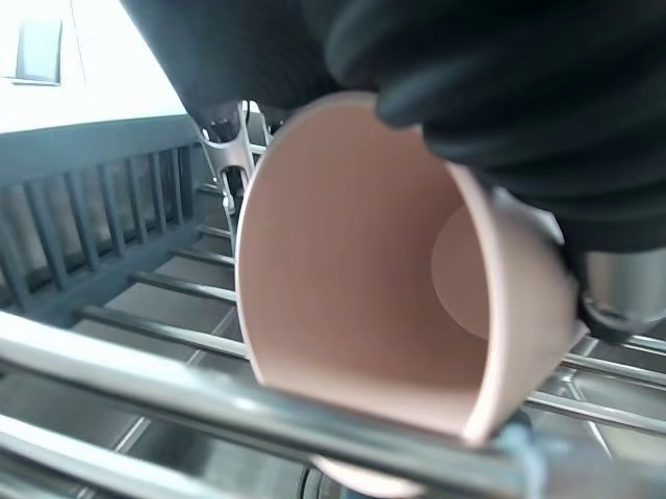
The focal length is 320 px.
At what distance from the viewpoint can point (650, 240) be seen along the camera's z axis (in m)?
0.061

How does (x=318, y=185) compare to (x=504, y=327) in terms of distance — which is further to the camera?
(x=318, y=185)

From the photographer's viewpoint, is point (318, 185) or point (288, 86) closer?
point (288, 86)

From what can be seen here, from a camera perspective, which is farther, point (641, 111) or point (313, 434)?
point (313, 434)

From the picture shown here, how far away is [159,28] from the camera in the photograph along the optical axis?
0.064m

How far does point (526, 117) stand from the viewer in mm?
49

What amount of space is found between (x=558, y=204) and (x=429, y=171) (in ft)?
0.180

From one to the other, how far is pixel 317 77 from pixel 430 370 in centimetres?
9.5

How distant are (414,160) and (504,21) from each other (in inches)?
2.43

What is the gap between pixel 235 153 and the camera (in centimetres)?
13.6

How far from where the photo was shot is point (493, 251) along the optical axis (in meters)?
0.055

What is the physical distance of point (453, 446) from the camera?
6.5 centimetres

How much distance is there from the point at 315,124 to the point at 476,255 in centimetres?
9.1

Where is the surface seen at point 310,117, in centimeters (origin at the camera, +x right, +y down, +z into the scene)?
(-0.7, -3.7, 7.9)

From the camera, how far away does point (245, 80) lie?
0.071 metres

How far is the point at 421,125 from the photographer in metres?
0.062

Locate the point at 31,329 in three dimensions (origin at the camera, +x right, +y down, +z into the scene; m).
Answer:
(-0.074, 0.015, 0.079)
